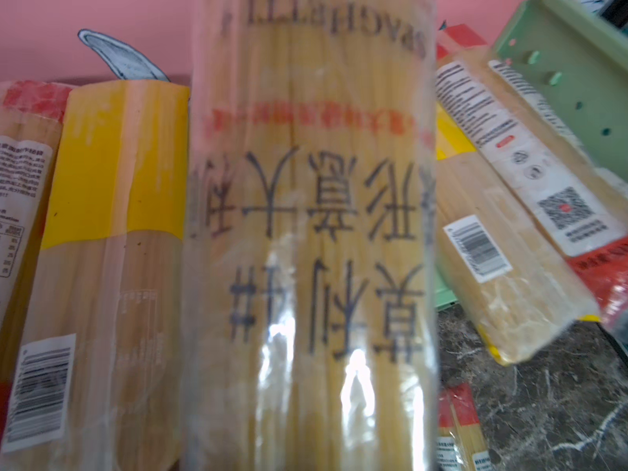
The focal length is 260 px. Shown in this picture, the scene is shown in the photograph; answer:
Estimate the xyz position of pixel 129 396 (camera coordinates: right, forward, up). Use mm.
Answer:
(-81, 114, -66)

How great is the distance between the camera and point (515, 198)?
198 mm

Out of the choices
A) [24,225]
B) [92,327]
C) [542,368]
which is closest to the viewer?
[92,327]

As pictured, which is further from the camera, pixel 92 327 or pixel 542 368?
pixel 542 368

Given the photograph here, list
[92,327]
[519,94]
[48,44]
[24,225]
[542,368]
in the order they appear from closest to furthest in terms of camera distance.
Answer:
[92,327]
[24,225]
[519,94]
[48,44]
[542,368]

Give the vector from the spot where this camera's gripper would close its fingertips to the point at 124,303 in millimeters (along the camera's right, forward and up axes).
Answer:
(-90, 34, 16)

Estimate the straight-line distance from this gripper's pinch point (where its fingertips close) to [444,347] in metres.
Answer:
0.43

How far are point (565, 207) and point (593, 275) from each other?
0.04 meters

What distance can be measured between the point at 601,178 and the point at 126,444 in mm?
318

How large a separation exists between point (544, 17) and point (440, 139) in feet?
0.49

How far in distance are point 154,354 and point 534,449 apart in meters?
0.54

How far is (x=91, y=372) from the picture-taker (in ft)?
0.38

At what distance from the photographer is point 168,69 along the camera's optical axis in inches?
12.32

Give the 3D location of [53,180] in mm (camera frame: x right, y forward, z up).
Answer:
(-176, 170, 35)

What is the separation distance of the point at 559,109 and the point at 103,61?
1.532ft

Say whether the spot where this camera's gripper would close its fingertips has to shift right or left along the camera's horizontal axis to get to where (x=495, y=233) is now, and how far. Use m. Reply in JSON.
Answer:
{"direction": "right", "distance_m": 0.123}

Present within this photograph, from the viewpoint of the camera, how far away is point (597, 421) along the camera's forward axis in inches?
16.84

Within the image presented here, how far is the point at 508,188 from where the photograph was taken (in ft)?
0.71

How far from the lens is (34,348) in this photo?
11.8cm

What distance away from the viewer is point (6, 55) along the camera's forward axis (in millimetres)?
252

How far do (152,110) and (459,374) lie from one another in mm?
517

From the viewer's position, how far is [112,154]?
16.8 cm

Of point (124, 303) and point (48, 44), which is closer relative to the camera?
point (124, 303)

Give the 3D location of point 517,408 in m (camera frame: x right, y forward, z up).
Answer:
(0.309, 0.423, -0.246)

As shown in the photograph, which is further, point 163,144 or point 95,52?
point 95,52

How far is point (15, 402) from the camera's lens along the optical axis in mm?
110

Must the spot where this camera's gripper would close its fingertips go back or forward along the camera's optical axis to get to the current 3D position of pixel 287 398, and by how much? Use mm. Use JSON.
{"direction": "back", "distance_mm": 45}
